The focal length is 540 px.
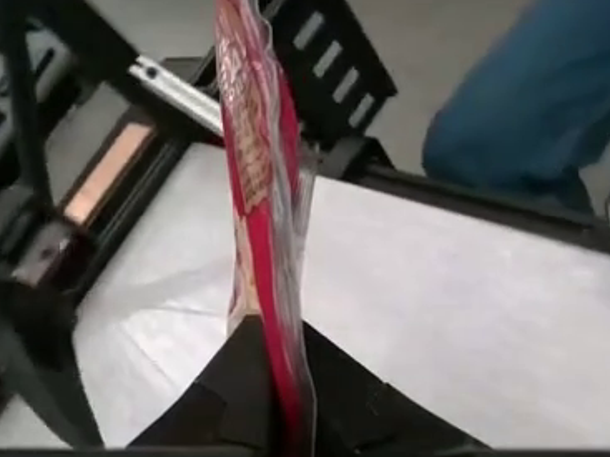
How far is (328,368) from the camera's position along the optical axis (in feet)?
0.27

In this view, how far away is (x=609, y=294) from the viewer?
0.898 ft

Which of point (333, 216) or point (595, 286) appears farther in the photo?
point (333, 216)

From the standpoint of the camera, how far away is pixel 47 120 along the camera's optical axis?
2.599 ft

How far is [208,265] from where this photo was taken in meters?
0.44

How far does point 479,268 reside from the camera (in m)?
0.32

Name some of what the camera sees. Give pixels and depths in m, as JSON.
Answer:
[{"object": "red popcorn bag", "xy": [260, 200], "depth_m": 0.082}]

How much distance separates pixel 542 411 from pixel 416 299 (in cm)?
8.9

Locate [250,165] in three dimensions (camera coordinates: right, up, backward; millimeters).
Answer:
(-9, 10, -83)

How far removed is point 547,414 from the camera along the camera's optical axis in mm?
259

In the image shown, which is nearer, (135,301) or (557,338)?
(557,338)

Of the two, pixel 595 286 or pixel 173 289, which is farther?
pixel 173 289

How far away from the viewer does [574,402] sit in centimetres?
25.7

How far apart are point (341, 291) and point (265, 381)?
0.28m

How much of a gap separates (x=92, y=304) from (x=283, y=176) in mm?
480

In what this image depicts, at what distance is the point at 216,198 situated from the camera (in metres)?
0.49

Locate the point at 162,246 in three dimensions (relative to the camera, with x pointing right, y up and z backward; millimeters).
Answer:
(-135, -17, -495)

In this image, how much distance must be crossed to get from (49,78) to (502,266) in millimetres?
732
